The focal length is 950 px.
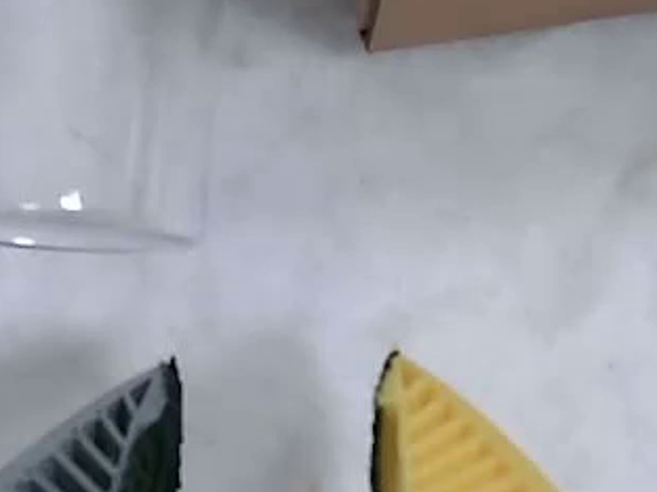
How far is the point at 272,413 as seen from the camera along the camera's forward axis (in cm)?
18.0

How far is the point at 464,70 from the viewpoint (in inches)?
7.42

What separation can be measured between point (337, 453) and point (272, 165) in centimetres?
5.7

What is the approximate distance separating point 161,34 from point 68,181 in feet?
0.116

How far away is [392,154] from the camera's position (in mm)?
187

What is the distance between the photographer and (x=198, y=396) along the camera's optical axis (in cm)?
18.0

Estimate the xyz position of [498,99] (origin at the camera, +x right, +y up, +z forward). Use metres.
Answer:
(0.033, 0.028, 0.188)

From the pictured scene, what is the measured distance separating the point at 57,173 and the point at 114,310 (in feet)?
0.100

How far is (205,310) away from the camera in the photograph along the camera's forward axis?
0.599ft

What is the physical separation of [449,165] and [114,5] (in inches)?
2.76

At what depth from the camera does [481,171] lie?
0.611ft

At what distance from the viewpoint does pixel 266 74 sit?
188mm

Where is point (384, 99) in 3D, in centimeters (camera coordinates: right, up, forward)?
(1.1, 2.9, 18.8)

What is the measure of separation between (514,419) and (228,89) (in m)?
0.084

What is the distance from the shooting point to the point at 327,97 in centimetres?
18.8

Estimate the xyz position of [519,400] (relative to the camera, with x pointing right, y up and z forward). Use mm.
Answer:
(35, -29, 180)

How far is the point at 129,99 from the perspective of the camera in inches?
6.73

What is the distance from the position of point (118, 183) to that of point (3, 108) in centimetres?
2.4
